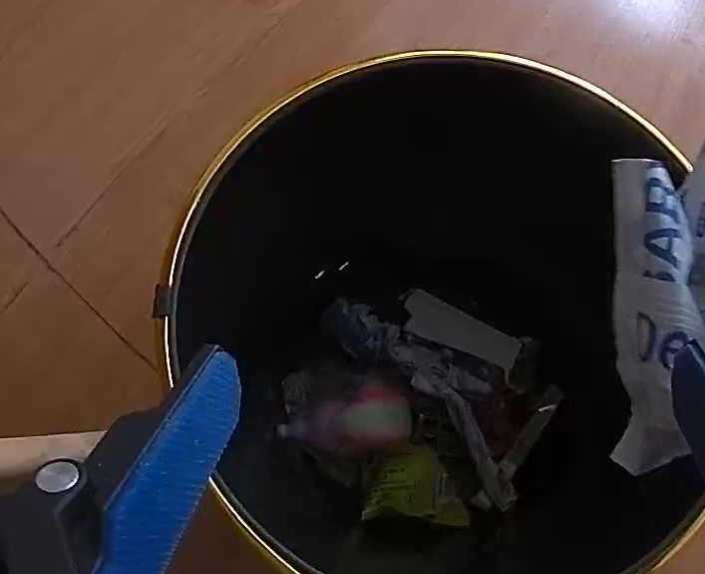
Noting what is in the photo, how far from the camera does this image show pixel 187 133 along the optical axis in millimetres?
541

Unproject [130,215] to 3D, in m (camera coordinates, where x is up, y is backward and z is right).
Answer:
(0.056, -0.513, -0.196)

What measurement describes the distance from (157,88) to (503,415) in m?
0.43

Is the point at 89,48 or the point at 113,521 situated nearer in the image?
the point at 113,521

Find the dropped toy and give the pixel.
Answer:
[353, 417]

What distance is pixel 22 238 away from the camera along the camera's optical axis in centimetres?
50.7

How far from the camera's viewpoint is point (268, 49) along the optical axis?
22.56 inches

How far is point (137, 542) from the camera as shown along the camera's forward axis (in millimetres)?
78

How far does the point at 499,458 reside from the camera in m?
0.40

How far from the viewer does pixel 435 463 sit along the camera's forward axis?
1.307 ft

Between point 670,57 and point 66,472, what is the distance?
0.69 m

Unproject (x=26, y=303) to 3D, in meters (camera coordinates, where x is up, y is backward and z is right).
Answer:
(-0.025, -0.484, -0.285)

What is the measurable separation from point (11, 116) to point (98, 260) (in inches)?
7.87

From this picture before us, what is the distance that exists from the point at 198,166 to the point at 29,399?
9.98 inches

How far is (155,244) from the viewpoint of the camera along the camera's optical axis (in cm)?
50.6

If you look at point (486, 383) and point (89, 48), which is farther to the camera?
point (89, 48)

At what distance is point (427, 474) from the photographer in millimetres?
396

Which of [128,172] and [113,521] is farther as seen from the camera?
[128,172]
